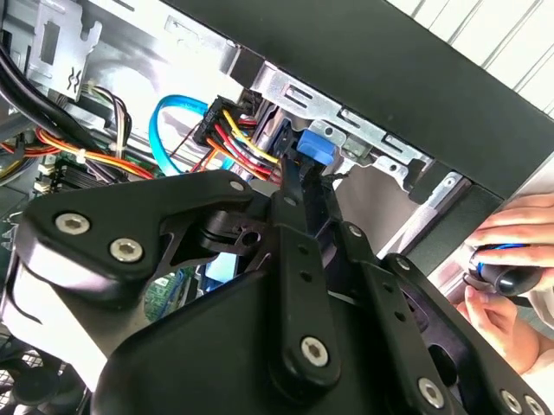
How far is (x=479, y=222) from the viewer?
0.156 metres

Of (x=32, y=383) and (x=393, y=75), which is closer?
(x=393, y=75)

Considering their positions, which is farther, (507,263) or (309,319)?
(507,263)

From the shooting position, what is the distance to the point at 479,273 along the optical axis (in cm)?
37.8

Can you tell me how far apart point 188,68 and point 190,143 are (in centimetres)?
6.6

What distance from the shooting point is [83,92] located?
258 mm

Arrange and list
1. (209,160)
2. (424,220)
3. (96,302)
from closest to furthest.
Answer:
1. (96,302)
2. (424,220)
3. (209,160)

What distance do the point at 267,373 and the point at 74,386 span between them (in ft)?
1.218

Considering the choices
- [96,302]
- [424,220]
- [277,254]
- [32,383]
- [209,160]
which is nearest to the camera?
[96,302]

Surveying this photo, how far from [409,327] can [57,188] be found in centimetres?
33.5

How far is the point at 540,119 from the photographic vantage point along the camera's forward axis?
133 mm

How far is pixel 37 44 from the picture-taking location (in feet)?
0.715

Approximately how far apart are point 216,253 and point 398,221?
0.337 ft

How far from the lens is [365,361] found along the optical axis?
76 mm

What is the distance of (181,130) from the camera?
312 mm

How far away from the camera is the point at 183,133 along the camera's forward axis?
313 millimetres

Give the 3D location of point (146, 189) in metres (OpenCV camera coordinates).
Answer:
(-0.034, -0.004, 0.089)

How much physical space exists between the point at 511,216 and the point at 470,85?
0.271 metres

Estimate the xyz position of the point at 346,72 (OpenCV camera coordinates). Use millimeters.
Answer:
(25, -48, 123)

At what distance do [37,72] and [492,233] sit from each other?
41.6 centimetres

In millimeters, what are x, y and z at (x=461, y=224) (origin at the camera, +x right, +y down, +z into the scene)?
(86, 9, 157)

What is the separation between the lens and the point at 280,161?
0.518 ft
